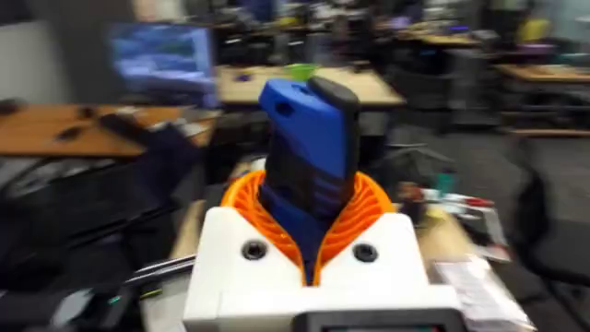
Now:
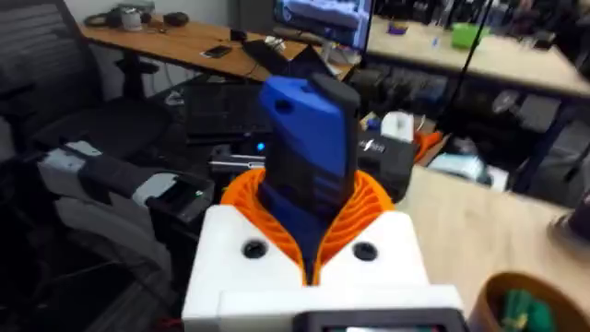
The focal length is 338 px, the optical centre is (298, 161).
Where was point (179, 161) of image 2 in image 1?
[49, 258]
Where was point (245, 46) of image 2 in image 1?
[101, 122]
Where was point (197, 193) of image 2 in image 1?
[113, 300]
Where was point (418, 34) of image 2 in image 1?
[265, 76]
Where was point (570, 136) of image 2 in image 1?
[400, 131]
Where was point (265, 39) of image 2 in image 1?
[121, 110]
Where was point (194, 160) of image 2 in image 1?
[68, 251]
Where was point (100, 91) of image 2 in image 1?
out of view
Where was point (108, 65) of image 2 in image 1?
out of view
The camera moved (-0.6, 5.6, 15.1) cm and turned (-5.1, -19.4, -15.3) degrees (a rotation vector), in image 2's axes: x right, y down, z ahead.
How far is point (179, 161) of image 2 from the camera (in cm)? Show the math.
In image 1: (49, 258)
Lens distortion: small
Corrected for the turn = (49, 258) rotated by (5.1, 19.4, 15.3) degrees = (186, 170)
Parallax in y = 170 − 161 = 9 px, too small to triangulate
Estimated depth ≈ 208.5 cm
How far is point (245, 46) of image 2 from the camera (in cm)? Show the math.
In image 1: (101, 122)
Lens distortion: small
Corrected for the turn = (101, 122) rotated by (5.1, 19.4, 15.3) degrees = (249, 66)
Parallax in y = 66 − 46 = 20 px
Pixels from centre = 66 − 161 = -95 px
Depth = (focal length × move down − pixels from centre × move ahead) / parallax = (338 × 5.6 − (-95) × 15.1) / 20 = (1892.8 − (-1434.5)) / 20 = 3327.3 / 20 = 166.4 cm
